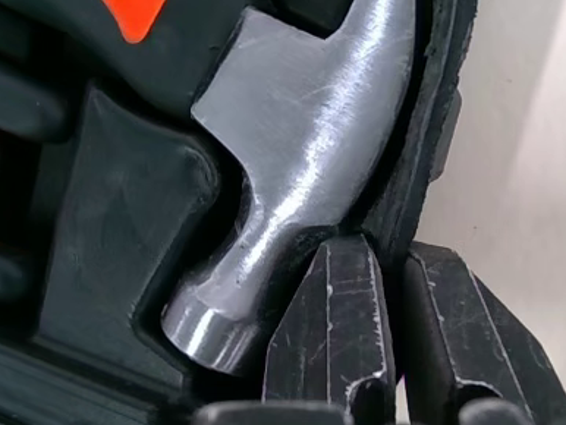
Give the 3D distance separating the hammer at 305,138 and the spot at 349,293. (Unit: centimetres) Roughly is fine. 4 cm
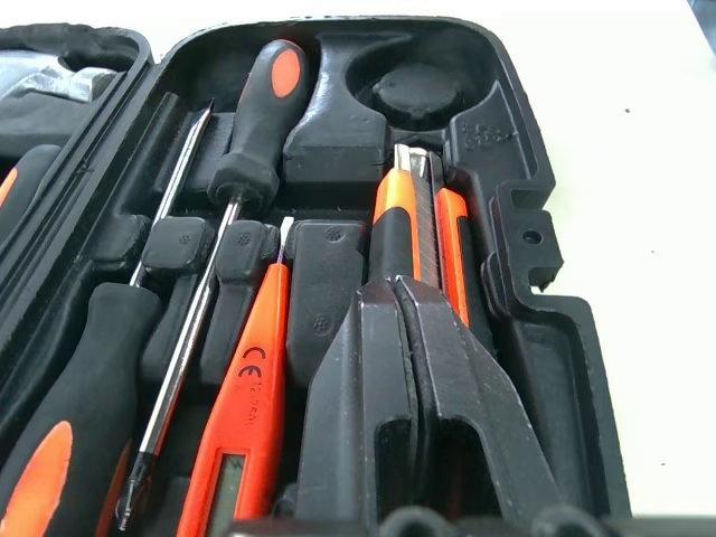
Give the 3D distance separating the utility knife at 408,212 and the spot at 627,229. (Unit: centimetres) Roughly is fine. 8 cm
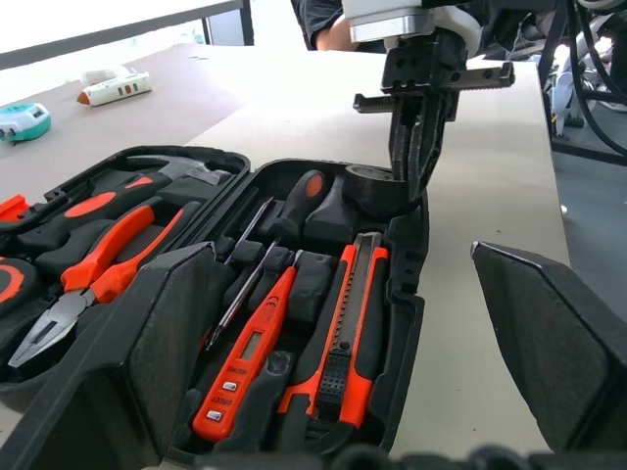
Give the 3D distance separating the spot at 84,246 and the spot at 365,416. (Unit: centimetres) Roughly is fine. 21 cm
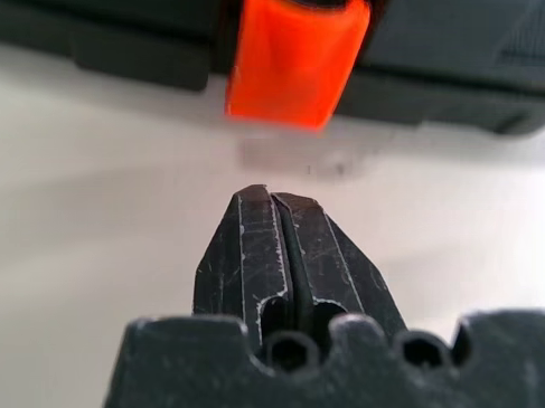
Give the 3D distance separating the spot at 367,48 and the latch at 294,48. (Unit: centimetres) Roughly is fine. 2 cm
